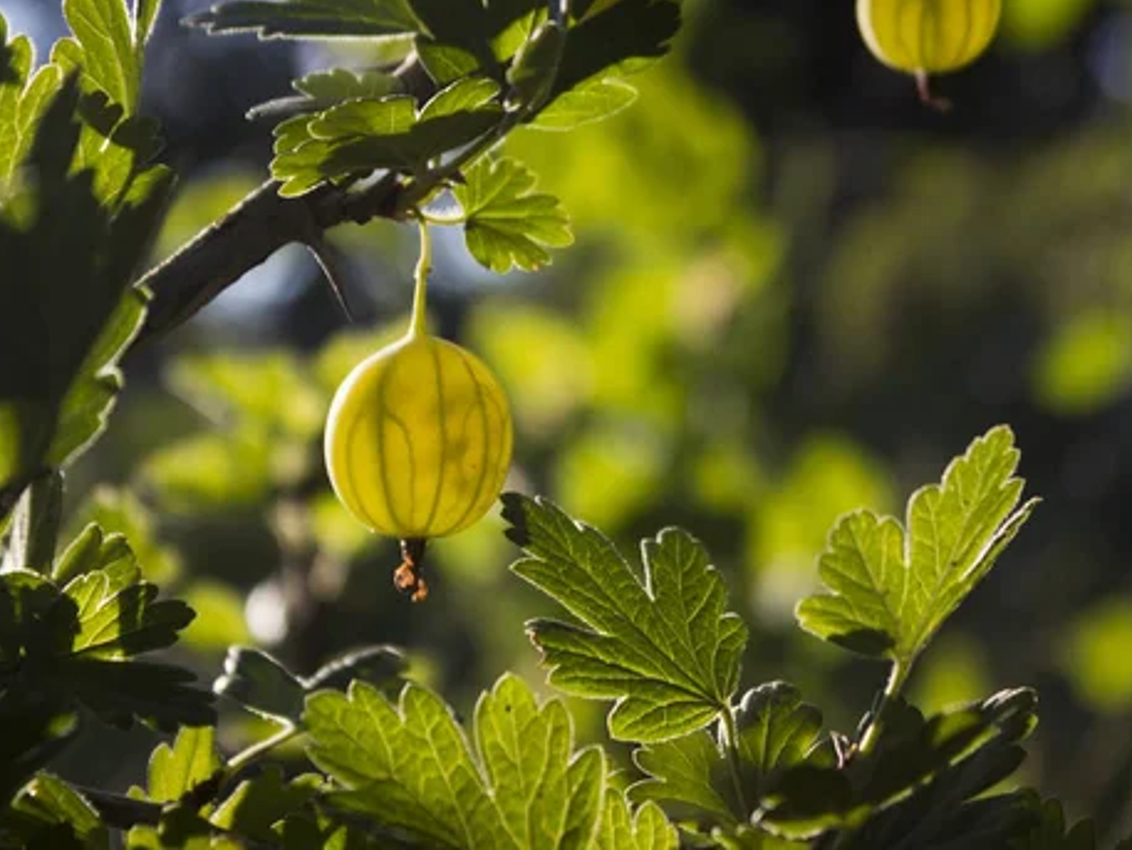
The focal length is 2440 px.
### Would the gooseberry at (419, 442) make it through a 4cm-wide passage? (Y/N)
Y.

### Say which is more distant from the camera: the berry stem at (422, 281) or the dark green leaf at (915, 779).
berry stem

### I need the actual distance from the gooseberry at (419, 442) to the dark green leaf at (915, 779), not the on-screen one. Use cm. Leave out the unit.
5.7

